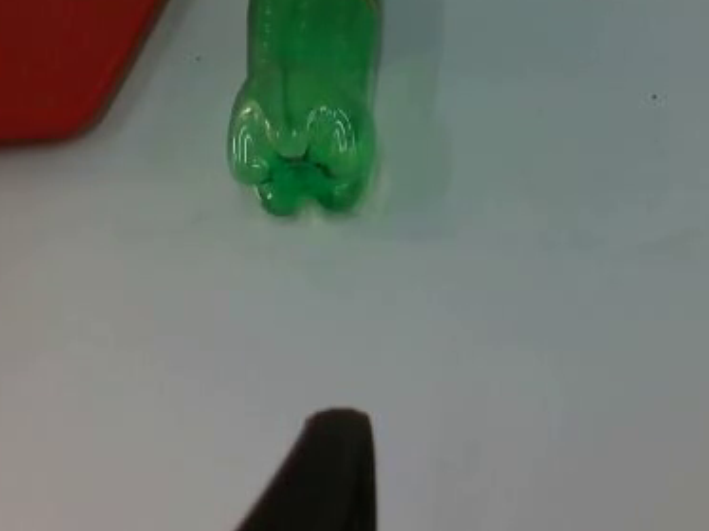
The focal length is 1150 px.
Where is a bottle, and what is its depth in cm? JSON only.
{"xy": [302, 129], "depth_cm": 46.0}
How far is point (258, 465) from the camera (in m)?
0.42
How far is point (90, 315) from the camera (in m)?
0.47
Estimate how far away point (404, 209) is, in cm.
49.6
